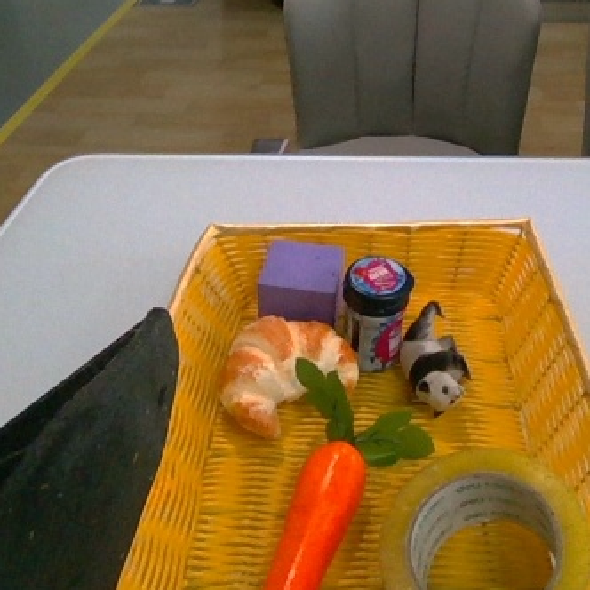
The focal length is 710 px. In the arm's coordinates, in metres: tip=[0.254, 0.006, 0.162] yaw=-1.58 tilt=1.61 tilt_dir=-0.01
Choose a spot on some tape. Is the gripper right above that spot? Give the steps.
Tape: pixel (487, 534)
Going straight down, the gripper lands: below the image
Offset right in the image ≈ 0.059 m
Offset up in the image ≈ 0.202 m
Image right, in the arm's axes = (cos(yaw), sin(yaw)) = (cos(-1.58), sin(-1.58)) = (-0.009, -1.000)
Image up, in the arm's axes = (-sin(yaw), cos(yaw)) = (1.000, -0.009)
Move = offset right × image right + offset up × image up = 0.059 × (-0.009, -1.000) + 0.202 × (1.000, -0.009) = (0.201, -0.061) m
Goal = tip + move = (0.254, 0.006) + (0.201, -0.061) = (0.455, -0.055) m
Distance to move = √(0.201² + (-0.061)²) = 0.210 m
Lined up (within 0.02 m)? 0.210 ≥ 0.02, so no
